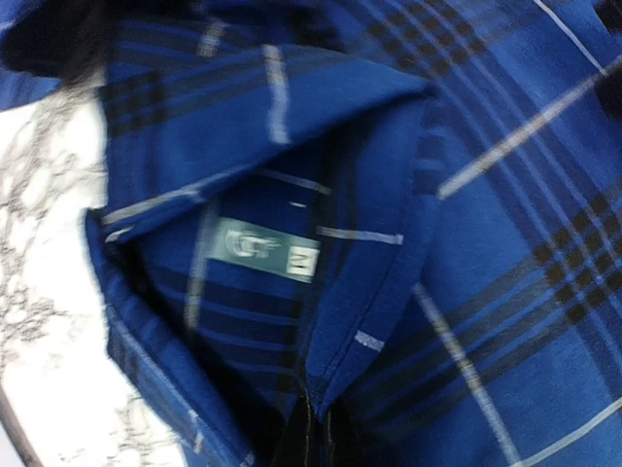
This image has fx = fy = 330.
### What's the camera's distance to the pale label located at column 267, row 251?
4.4 inches

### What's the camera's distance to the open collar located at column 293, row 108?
3.9 inches

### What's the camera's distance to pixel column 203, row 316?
4.4 inches

